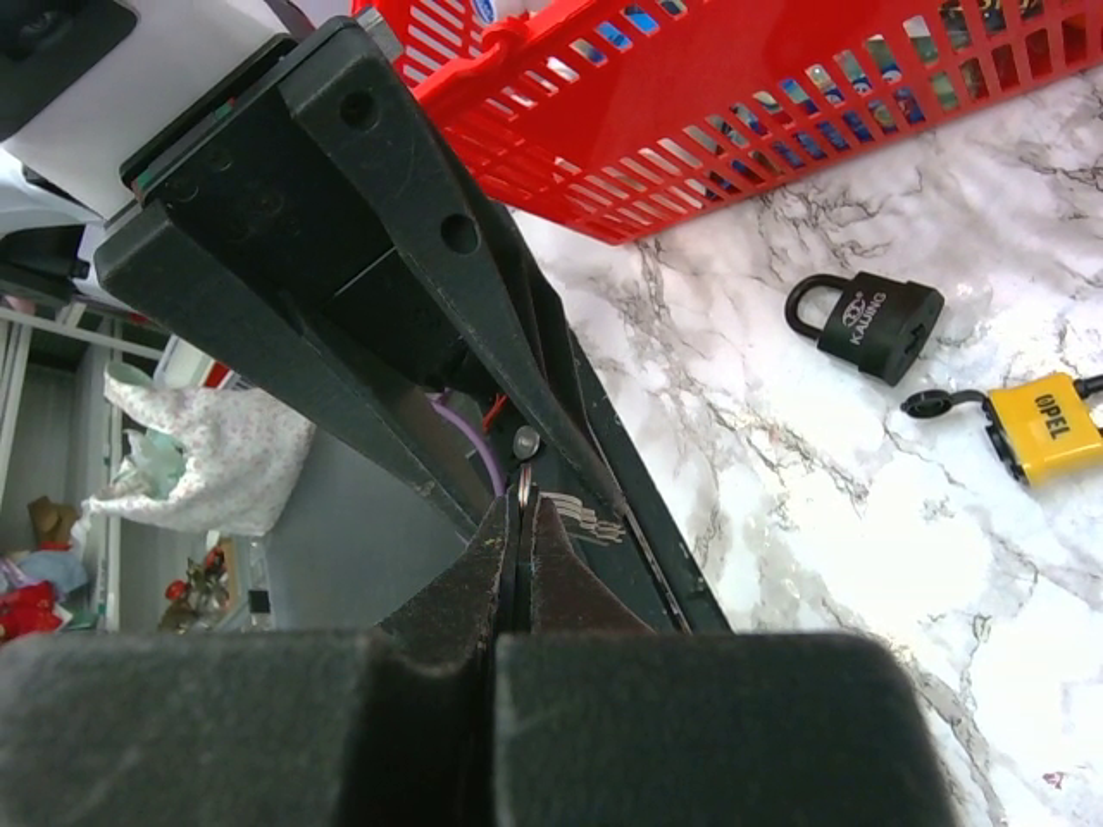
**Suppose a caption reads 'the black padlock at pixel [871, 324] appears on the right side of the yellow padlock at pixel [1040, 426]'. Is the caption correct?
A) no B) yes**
A

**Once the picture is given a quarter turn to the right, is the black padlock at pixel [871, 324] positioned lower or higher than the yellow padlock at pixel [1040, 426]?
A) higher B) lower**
A

